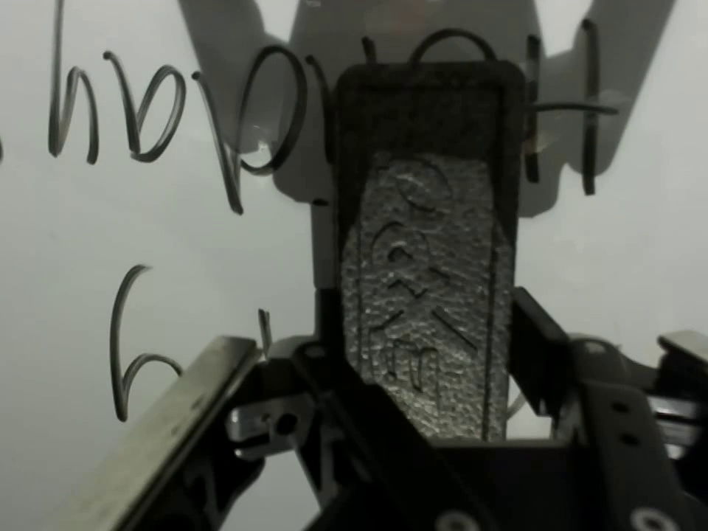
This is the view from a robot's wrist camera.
### How far does the camera sit from point [273, 151], in m? A rough figure will do. Reply in plain English.
It's about 0.17 meters away.

### From the camera's point of view, which is nearer: point [159, 108] or point [499, 432]? Reply in plain English.
It looks like point [499, 432] is nearer.

### depth check: point [467, 150] beyond point [582, 58]? Answer yes or no.
no

